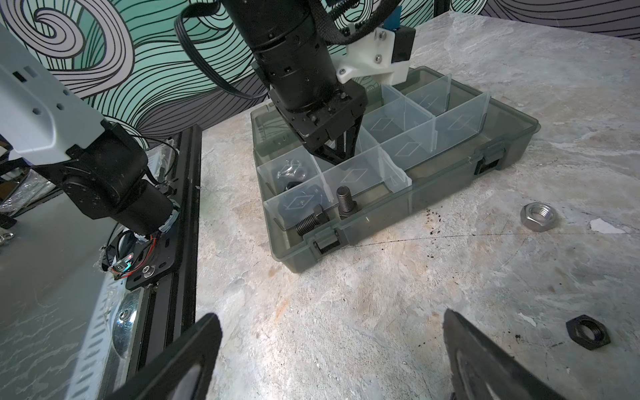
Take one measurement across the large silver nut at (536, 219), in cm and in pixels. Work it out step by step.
True size ≈ 2.7 cm
Opposite edges: (533, 230), (543, 203)
Size in pixels = √((543 − 533)² + (230 − 203)²) = 29 px
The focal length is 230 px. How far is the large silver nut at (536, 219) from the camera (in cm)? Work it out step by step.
Depth = focal length × true size / size in pixels = 230 × 2.7 / 29 = 21.4 cm
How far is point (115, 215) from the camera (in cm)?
29.2
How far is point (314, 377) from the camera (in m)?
0.189
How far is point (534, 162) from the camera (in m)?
0.256
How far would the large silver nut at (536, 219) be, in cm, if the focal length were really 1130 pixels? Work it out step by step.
Depth = focal length × true size / size in pixels = 1130 × 2.7 / 29 = 105.2 cm
